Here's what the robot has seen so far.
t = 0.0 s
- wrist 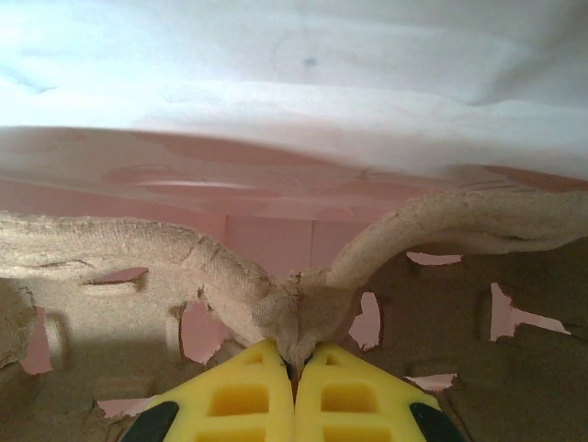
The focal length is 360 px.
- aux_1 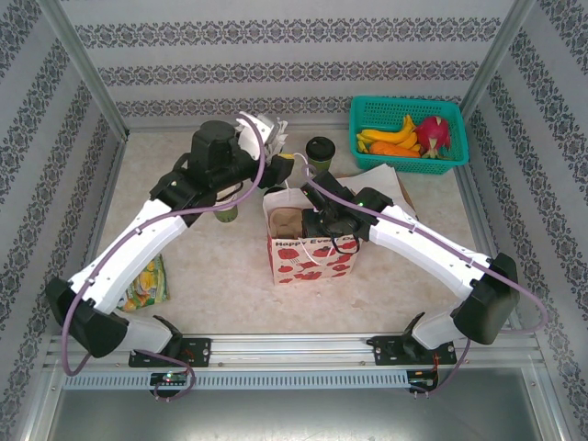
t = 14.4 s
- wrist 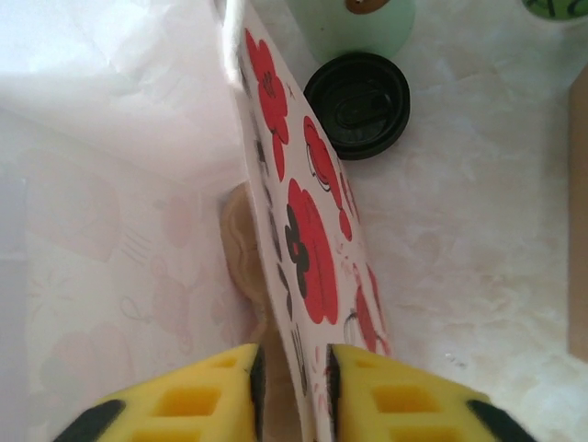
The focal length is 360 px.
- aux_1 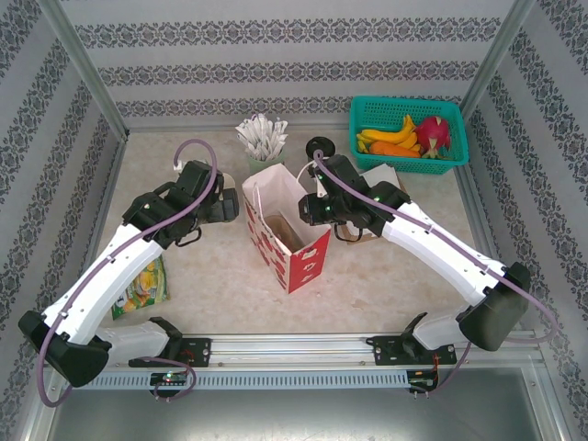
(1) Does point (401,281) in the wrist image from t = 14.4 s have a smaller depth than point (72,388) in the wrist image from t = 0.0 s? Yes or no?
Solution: no
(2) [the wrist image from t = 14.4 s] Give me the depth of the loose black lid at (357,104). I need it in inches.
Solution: 12.5
